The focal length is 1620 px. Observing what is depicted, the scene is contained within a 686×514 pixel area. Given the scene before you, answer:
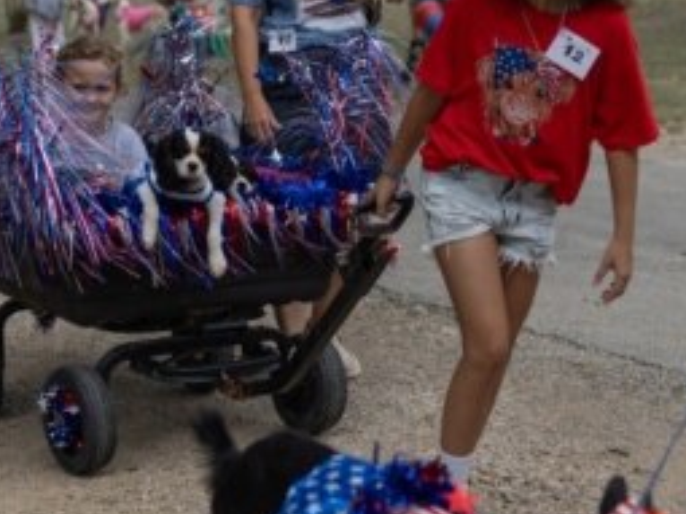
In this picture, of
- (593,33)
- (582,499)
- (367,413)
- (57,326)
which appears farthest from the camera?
(57,326)

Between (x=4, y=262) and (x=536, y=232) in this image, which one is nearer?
(x=536, y=232)

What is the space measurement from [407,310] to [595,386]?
1432 millimetres

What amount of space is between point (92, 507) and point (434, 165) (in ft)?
4.97

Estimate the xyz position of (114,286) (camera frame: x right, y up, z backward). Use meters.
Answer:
(-0.67, -0.09, -4.81)

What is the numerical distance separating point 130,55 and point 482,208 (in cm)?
265

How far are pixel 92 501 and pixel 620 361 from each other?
2.32 metres

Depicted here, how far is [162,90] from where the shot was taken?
5.97 metres

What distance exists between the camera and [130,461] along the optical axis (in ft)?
16.8

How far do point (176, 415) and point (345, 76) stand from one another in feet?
4.24

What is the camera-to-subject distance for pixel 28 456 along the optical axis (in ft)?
17.3

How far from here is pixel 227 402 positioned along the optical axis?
5.73m

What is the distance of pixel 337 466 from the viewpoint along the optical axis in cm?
290

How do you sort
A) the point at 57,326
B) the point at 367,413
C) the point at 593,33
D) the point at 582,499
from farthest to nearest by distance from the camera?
the point at 57,326 → the point at 367,413 → the point at 582,499 → the point at 593,33

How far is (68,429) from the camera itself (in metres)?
4.99

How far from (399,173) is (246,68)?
4.66 ft

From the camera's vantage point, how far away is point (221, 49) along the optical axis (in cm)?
610

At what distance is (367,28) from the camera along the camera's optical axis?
5.61 m

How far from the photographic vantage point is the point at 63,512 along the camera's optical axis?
4684 millimetres

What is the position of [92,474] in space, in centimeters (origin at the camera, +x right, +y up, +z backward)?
(-75, -65, -496)

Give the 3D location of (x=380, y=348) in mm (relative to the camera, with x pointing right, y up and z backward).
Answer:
(152, -364, -6463)

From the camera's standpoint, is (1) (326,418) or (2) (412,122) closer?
(2) (412,122)

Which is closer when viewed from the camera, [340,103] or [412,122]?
[412,122]
